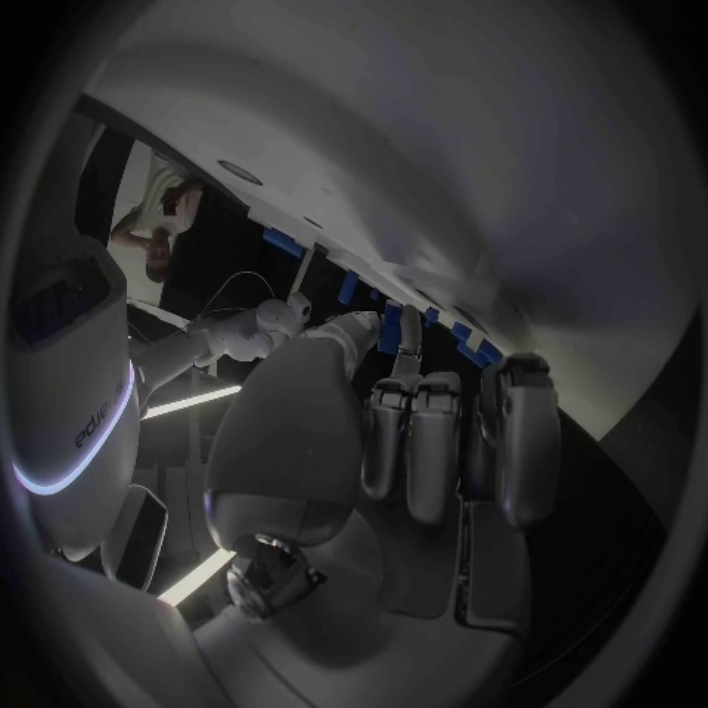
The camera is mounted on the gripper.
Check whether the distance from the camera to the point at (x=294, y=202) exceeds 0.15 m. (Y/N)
N
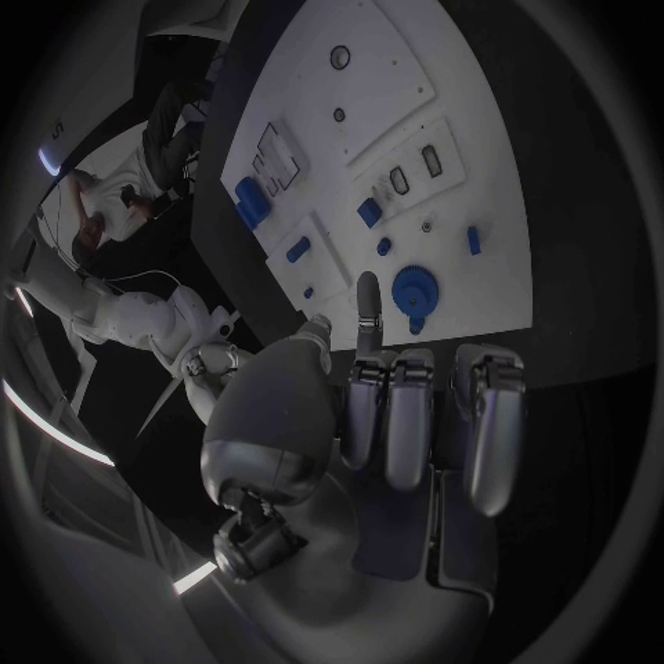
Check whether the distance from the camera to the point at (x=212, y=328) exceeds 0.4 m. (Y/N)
N
